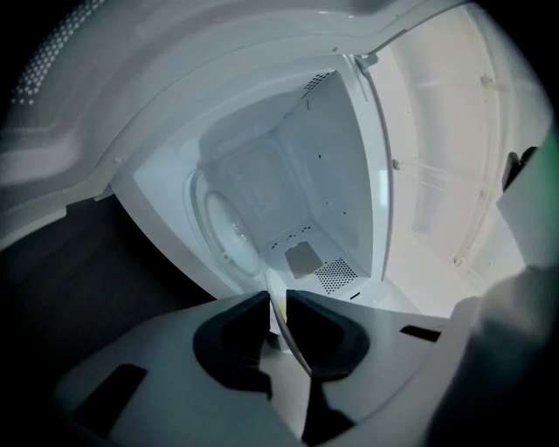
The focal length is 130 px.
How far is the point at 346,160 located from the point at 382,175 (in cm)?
4.3

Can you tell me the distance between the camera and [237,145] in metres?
0.256

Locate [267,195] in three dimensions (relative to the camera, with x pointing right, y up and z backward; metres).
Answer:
(-0.032, 0.083, -0.356)

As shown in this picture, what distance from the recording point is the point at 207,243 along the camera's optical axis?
130 mm

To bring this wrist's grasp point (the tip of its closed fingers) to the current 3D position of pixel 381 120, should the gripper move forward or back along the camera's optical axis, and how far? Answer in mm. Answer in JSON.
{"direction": "back", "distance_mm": 25}

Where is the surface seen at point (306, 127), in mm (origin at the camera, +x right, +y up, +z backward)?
(39, 147, -166)

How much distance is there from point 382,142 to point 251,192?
29.7cm

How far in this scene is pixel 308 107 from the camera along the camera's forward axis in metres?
0.128

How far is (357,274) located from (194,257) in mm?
261

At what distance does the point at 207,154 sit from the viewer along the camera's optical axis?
196 millimetres

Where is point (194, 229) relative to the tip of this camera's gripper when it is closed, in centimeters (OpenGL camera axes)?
(-9.3, 5.0, -1.0)

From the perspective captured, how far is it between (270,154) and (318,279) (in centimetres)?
31.6

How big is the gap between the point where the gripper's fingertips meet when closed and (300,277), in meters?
0.182

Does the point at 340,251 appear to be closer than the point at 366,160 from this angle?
No

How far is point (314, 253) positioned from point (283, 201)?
16.8cm

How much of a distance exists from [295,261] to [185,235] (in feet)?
0.857

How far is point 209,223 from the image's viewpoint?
0.149m

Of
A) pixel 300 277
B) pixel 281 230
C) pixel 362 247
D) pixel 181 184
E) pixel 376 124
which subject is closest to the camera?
pixel 376 124

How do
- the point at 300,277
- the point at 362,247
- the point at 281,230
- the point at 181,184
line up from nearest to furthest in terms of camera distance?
the point at 181,184 → the point at 362,247 → the point at 300,277 → the point at 281,230

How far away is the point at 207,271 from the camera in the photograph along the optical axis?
0.395ft

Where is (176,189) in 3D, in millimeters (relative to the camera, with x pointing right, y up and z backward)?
(-107, 39, -115)

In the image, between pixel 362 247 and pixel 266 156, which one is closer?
pixel 362 247

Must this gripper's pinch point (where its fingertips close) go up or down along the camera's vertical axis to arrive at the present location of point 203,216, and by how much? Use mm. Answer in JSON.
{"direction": "up", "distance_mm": 65}

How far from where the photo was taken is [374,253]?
169mm

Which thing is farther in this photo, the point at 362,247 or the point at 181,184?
the point at 362,247

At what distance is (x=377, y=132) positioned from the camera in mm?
90

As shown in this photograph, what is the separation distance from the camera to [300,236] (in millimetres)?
391
